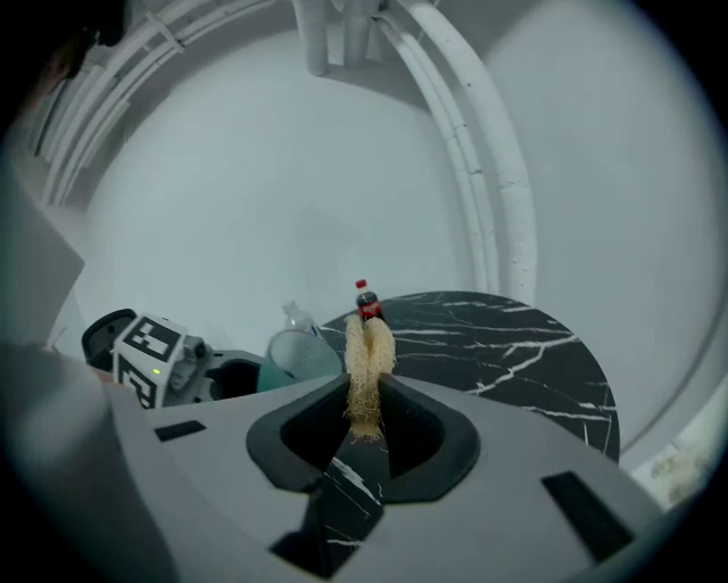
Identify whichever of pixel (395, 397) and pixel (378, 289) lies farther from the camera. pixel (378, 289)
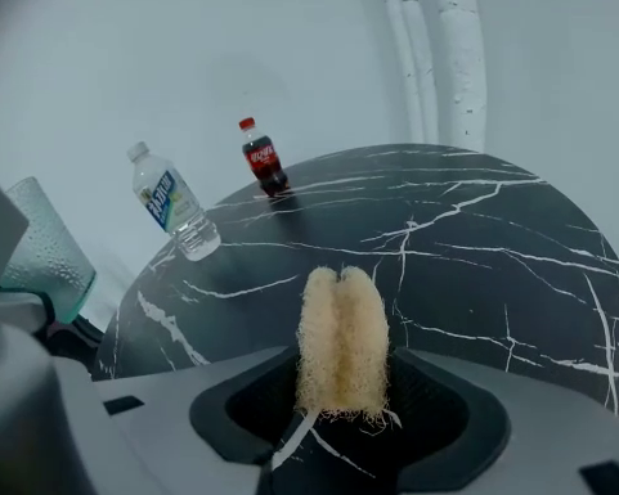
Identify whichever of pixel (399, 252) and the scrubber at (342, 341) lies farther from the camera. pixel (399, 252)
